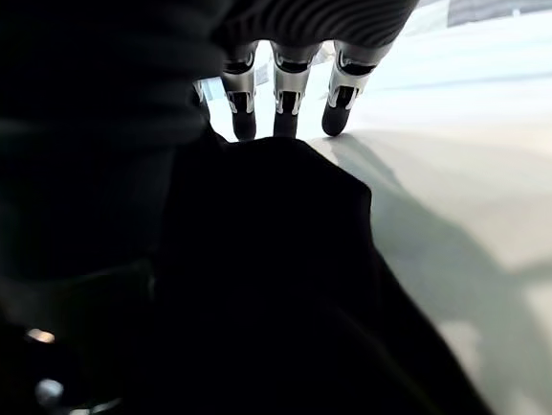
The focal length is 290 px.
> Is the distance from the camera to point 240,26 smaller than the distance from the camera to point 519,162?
yes
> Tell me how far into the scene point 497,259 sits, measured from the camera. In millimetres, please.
It's 73 millimetres away.
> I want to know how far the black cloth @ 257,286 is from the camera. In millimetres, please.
70 millimetres from the camera.
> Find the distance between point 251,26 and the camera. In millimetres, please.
Looks like 66 millimetres.
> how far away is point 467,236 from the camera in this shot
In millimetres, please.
Estimated at 82 millimetres.
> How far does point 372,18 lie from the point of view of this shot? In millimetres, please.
About 69 millimetres from the camera.
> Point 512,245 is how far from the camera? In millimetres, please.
75 millimetres.
